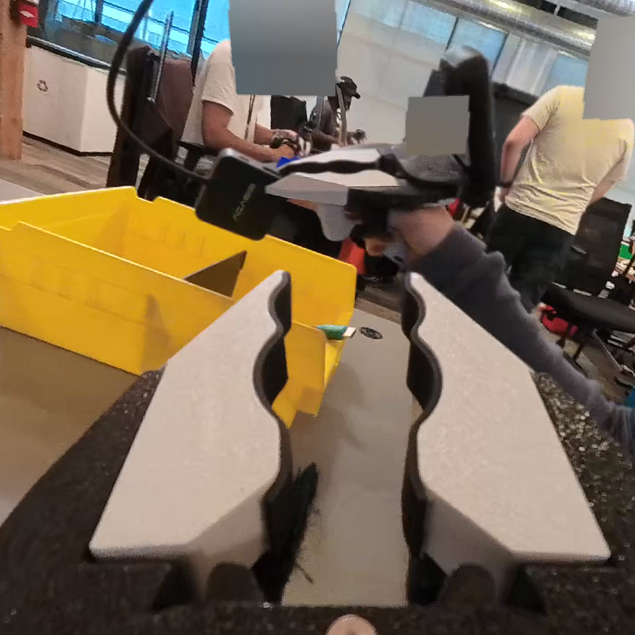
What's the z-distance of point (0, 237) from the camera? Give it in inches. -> Depth: 14.6 inches.
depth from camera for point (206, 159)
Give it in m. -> About 2.115 meters from the camera.
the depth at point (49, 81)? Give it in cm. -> Around 408.2 centimeters.
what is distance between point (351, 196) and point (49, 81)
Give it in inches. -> About 186.4 inches apart.
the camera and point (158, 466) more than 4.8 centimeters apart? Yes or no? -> yes
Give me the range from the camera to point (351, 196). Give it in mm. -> I'd say 358 millimeters.
